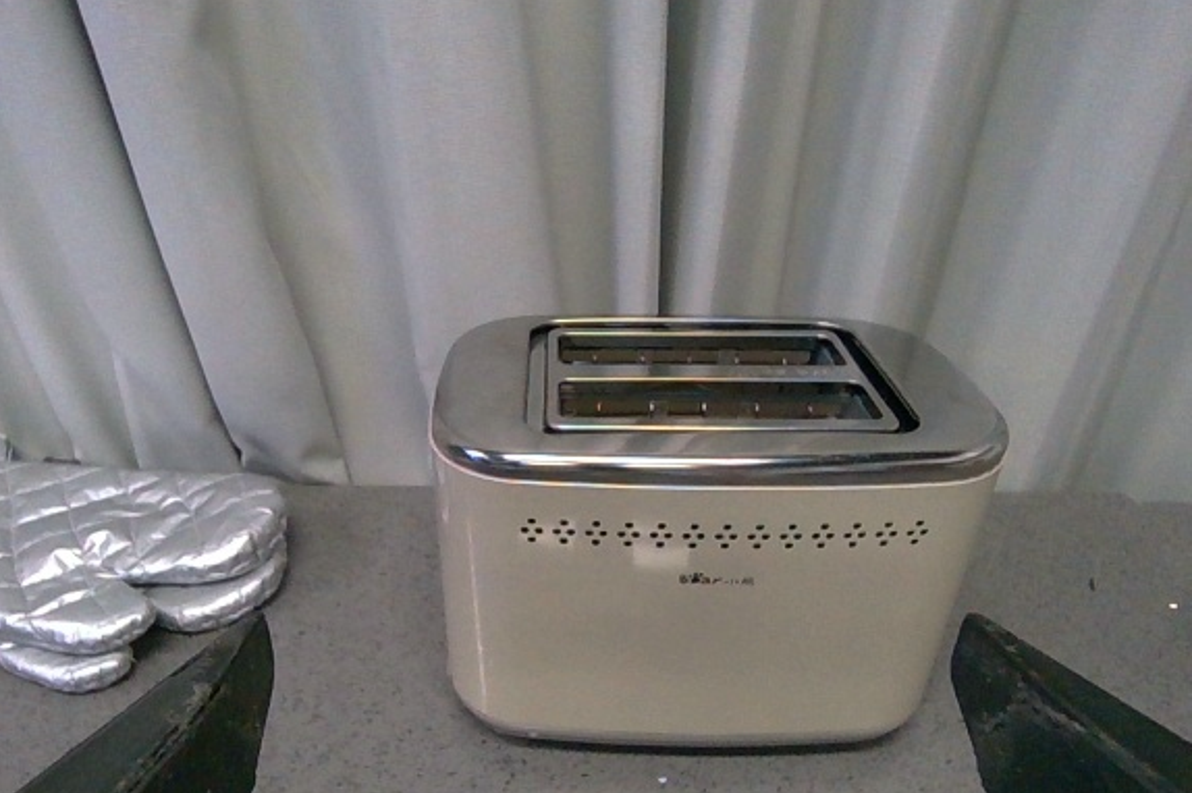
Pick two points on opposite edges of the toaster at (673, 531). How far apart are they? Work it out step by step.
Actual size ≈ 23.0 cm
Edges: (439, 531), (974, 531)
Apparent size = 974 - 439 = 535 px
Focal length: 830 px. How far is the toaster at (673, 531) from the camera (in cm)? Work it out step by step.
Depth = focal length * actual size / apparent size = 830 * 23.0 / 535 = 35.7 cm
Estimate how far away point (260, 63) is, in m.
0.502
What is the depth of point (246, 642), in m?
0.091
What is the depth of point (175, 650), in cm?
48.6
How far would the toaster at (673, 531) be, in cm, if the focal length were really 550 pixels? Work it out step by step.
Depth = focal length * actual size / apparent size = 550 * 23.0 / 535 = 23.6 cm
